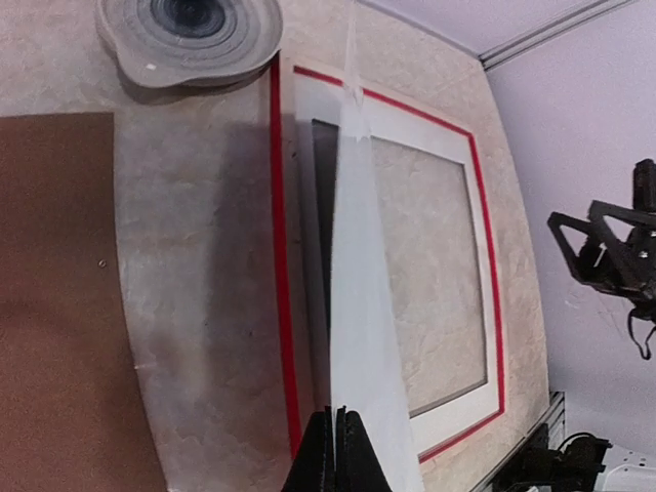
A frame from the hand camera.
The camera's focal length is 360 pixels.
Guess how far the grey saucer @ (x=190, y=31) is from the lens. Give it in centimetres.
27.0 centimetres
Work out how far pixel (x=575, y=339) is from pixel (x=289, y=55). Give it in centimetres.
70.7 centimetres
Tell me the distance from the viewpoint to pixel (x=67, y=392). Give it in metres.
0.182 metres
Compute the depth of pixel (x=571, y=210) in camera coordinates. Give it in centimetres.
59.4 centimetres
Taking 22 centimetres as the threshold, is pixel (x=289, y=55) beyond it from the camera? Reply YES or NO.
YES
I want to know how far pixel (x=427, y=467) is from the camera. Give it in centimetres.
35.6 centimetres
